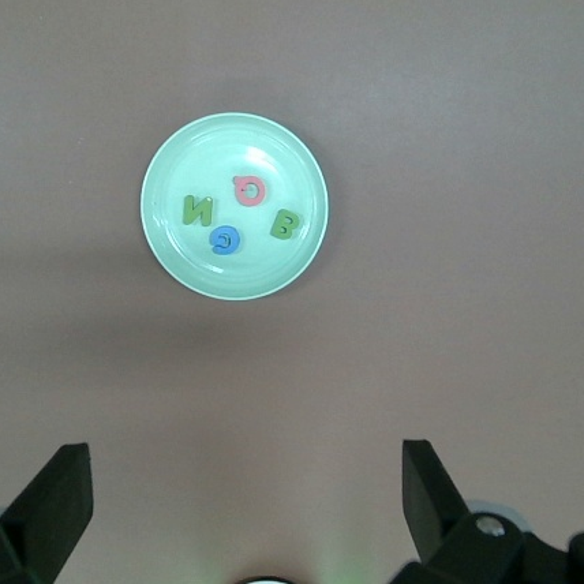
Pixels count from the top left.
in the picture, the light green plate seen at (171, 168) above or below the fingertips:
above
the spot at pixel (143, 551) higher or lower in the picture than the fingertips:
lower
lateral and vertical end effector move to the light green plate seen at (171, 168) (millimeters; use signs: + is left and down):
103, -109
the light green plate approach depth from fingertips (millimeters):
419
